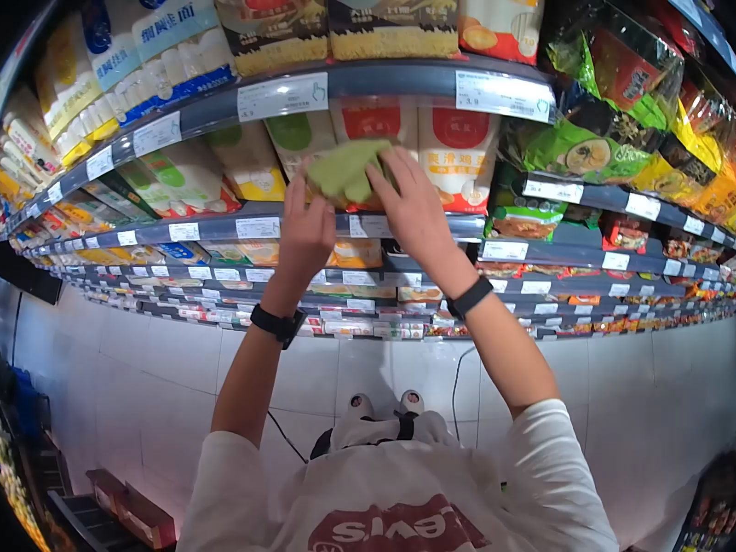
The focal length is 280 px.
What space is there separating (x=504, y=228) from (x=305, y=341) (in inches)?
51.19

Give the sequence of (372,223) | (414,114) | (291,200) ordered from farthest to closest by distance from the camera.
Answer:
(372,223), (291,200), (414,114)

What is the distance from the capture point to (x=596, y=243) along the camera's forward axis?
49.6 cm

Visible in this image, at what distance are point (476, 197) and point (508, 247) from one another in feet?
0.53

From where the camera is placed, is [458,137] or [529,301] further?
[529,301]

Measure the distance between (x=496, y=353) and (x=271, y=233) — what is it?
422mm

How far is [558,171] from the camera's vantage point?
0.831 ft

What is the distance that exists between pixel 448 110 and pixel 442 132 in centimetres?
3.4

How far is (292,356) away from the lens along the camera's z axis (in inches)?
59.33

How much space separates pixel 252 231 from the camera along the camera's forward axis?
500 millimetres

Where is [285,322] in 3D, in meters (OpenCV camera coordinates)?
(-0.114, 0.063, 0.376)

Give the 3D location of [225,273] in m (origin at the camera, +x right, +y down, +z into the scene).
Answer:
(-0.429, -0.007, 0.776)

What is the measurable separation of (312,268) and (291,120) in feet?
0.67

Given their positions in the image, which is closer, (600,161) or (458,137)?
(600,161)

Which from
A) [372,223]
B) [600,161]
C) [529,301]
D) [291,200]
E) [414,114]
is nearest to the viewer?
[600,161]

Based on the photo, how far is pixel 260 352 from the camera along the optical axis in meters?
0.34

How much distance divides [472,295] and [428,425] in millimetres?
346

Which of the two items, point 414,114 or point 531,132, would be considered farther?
point 414,114

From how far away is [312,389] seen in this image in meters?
1.48

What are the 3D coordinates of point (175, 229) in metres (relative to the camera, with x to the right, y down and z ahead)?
(-0.433, -0.105, 0.522)

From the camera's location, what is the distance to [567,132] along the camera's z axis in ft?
0.65

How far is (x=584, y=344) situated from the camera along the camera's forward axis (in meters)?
1.40

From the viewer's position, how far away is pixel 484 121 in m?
0.28
